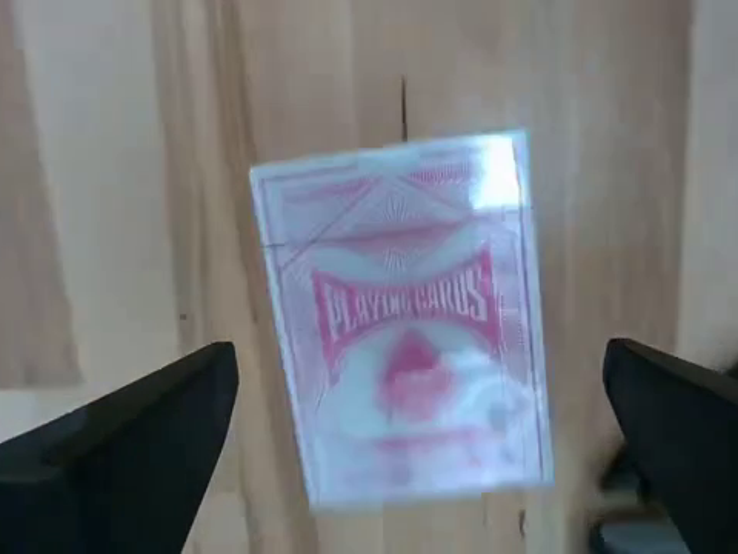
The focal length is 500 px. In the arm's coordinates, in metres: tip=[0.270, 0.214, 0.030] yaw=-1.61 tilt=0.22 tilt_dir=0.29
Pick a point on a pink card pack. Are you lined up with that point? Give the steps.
Pink card pack: at (398, 236)
Where the gripper would land: (426, 341)
Offset right in the picture ≈ -0.007 m
Offset up in the picture ≈ 0.027 m
Picture right, in the arm's axes = (cos(yaw), sin(yaw)) = (cos(-1.61), sin(-1.61)) = (-0.039, -0.999)
Picture up, in the arm's axes = (-sin(yaw), cos(yaw)) = (0.999, -0.039)
Move = offset right · picture right + offset up · picture up = -0.007 · (-0.039, -0.999) + 0.027 · (0.999, -0.039) = (0.027, 0.006) m
New position = tip + move = (0.270, 0.214) + (0.027, 0.006) = (0.297, 0.220) m
Length of the move = √(0.027² + 0.006²) = 0.028 m
Lined up (within 0.02 m)? 0.028 ≥ 0.02, so no
